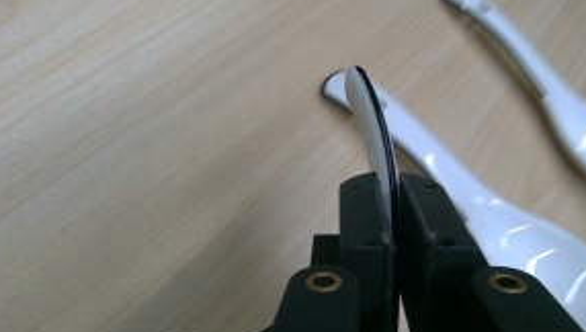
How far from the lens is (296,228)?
138mm

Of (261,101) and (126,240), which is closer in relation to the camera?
(126,240)

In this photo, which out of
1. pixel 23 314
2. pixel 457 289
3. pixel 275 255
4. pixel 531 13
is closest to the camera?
pixel 457 289

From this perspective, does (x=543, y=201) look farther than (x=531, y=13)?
No

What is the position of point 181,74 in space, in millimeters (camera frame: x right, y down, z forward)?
(-34, -28, 145)

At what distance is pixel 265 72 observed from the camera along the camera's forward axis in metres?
0.156

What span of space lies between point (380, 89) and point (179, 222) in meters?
0.083

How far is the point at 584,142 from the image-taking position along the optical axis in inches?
7.33

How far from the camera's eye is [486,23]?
0.649 ft

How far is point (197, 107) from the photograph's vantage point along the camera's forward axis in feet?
0.469

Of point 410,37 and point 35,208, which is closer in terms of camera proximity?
point 35,208

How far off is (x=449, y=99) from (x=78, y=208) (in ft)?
0.463

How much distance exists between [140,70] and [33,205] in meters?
0.049

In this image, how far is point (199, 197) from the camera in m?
0.132

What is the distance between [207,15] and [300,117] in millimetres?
47

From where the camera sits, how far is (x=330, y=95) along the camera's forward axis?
0.156 m

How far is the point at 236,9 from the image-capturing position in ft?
0.533

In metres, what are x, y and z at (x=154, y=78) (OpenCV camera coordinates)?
(-0.041, -0.026, 0.142)

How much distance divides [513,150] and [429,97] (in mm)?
46

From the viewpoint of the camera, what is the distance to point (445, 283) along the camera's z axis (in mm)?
69

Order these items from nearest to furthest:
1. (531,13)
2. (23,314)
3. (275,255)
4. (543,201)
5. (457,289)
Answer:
(457,289), (23,314), (275,255), (543,201), (531,13)

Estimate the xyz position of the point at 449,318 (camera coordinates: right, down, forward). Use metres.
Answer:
(0.026, 0.025, 0.070)

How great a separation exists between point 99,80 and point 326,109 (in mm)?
71
